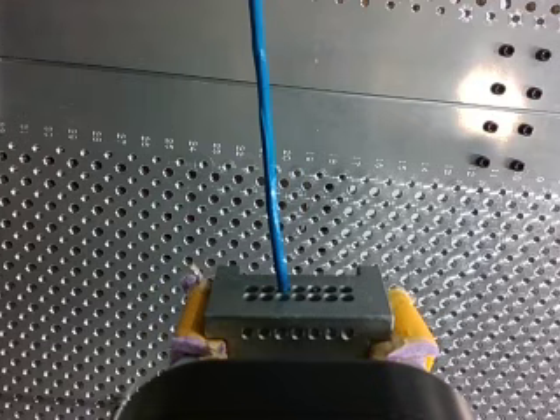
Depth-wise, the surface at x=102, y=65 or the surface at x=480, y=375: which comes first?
the surface at x=102, y=65
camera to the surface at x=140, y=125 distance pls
around 44.4 cm
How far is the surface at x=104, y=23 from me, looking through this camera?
around 42.2 cm
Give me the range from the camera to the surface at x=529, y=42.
around 42.0 cm
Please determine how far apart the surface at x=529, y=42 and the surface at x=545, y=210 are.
around 14.4 cm
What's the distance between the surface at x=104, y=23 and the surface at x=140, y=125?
around 8.1 cm
